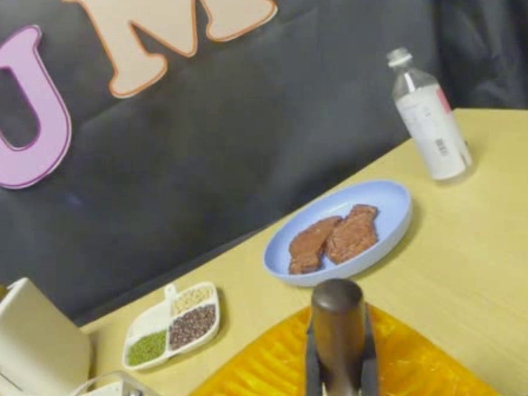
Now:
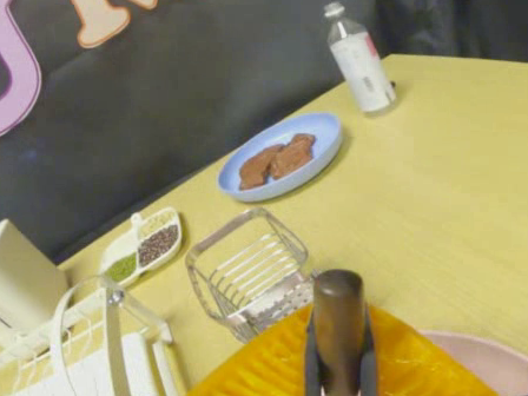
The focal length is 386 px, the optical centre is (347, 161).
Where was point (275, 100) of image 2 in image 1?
[329, 163]
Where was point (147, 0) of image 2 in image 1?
[186, 47]
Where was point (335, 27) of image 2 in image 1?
[401, 79]
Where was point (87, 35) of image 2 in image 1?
[121, 84]
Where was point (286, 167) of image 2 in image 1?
[346, 248]
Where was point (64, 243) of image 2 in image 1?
[90, 303]
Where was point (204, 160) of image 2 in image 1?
[250, 226]
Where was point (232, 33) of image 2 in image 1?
[281, 85]
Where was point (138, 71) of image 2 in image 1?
[177, 124]
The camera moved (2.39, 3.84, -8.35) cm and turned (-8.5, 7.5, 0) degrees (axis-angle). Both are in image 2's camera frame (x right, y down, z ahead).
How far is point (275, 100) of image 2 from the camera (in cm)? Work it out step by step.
Same point in image 1: (329, 163)
Lens distortion: too large to triangulate
Depth ≈ 86.0 cm
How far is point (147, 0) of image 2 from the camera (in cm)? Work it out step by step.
Same point in image 1: (186, 47)
Lens distortion: too large to triangulate
Depth ≈ 68.2 cm
